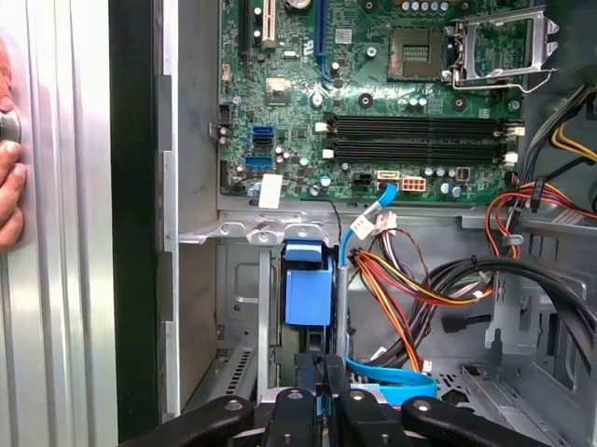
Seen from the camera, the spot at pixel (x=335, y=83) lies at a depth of 30.2 cm.
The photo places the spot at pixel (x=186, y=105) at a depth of 24.3 cm.
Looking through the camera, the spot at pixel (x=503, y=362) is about 31.8 cm away.
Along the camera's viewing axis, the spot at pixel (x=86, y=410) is 35.8 cm out.
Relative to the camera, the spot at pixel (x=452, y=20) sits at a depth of 29.2 cm.
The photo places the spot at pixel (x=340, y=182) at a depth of 30.9 cm.
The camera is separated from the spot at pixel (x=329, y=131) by 30.0 cm.
